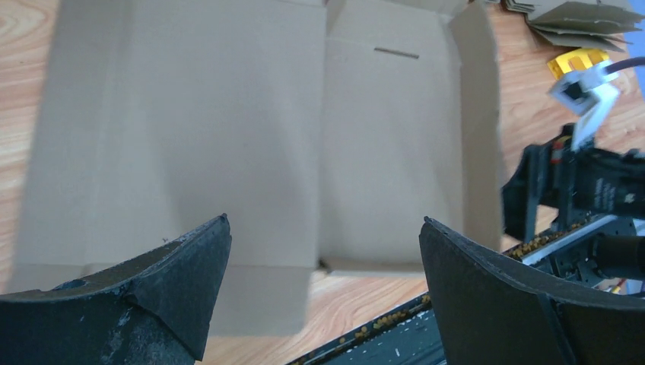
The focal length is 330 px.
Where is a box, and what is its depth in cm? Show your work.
Location: (294, 115)
Endpoints: (29, 167), (500, 167)
Apparent span = 500 − 29 = 471 px
Physical span ≈ 46.6 cm
Distance from the camera = focal length × physical span ÷ apparent span = 330 × 46.6 ÷ 471 = 32.6 cm
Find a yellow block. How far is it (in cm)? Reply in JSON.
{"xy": [581, 58], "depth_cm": 52.6}
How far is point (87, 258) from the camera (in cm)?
27.8
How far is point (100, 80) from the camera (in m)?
0.296
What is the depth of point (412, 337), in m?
0.378
